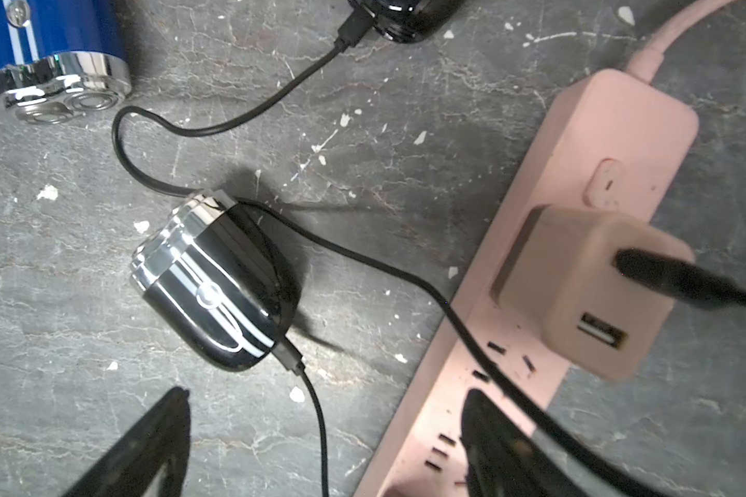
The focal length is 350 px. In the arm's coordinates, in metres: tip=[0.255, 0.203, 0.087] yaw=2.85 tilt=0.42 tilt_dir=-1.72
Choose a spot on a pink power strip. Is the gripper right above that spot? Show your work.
Pink power strip: at (605, 151)
Going straight down, the gripper lands at: (342, 306)
Error right in the image ~ 0.103 m
Error up in the image ~ 0.070 m
Image right, in the arm's axes = (cos(yaw), sin(yaw)) = (cos(2.85), sin(2.85)) = (-0.958, 0.287)
Image up, in the arm's axes = (-sin(yaw), cos(yaw)) = (-0.287, -0.958)
Move = error right * image right + error up * image up = 0.103 * (-0.958, 0.287) + 0.070 * (-0.287, -0.958) = (-0.119, -0.037) m
Target = tip + move = (0.255, 0.203) + (-0.119, -0.037) = (0.136, 0.166) m
Length of the move = sqrt((-0.119)**2 + (-0.037)**2) = 0.125 m
Lined up (within 0.02 m)? 0.125 >= 0.02, so no
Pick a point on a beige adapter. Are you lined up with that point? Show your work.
Beige adapter: at (587, 291)
Going straight down, the gripper lands at: (342, 306)
Error right in the image ~ 0.068 m
Error up in the image ~ 0.030 m
Image right, in the arm's axes = (cos(yaw), sin(yaw)) = (cos(2.85), sin(2.85)) = (-0.958, 0.287)
Image up, in the arm's axes = (-sin(yaw), cos(yaw)) = (-0.287, -0.958)
Move = error right * image right + error up * image up = 0.068 * (-0.958, 0.287) + 0.030 * (-0.287, -0.958) = (-0.074, -0.009) m
Target = tip + move = (0.255, 0.203) + (-0.074, -0.009) = (0.181, 0.194) m
Length of the move = sqrt((-0.074)**2 + (-0.009)**2) = 0.075 m
Lined up (within 0.02 m)? 0.075 >= 0.02, so no
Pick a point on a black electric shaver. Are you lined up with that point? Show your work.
Black electric shaver: at (217, 291)
Going straight down, the gripper lands at: (342, 306)
Error right in the image ~ -0.050 m
Error up in the image ~ 0.015 m
Image right, in the arm's axes = (cos(yaw), sin(yaw)) = (cos(2.85), sin(2.85)) = (-0.958, 0.287)
Image up, in the arm's axes = (-sin(yaw), cos(yaw)) = (-0.287, -0.958)
Move = error right * image right + error up * image up = -0.050 * (-0.958, 0.287) + 0.015 * (-0.287, -0.958) = (0.044, -0.029) m
Target = tip + move = (0.255, 0.203) + (0.044, -0.029) = (0.299, 0.174) m
Length of the move = sqrt(0.044**2 + (-0.029)**2) = 0.053 m
Lined up (within 0.02 m)? 0.053 >= 0.02, so no
